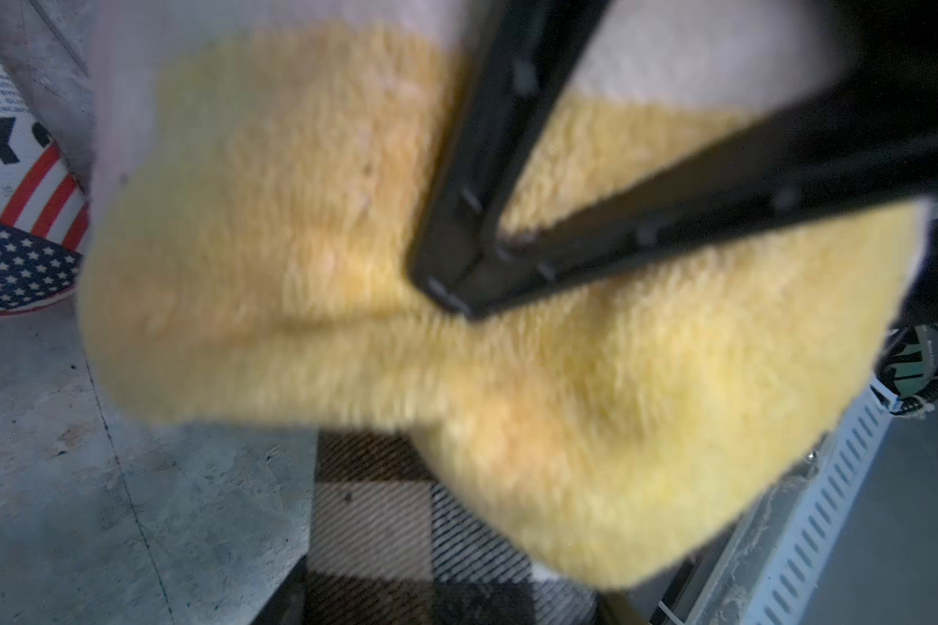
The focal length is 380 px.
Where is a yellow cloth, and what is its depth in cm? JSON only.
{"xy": [608, 414], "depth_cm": 5.3}
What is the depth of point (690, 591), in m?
0.215
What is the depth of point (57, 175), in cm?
14.5
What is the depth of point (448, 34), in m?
0.049
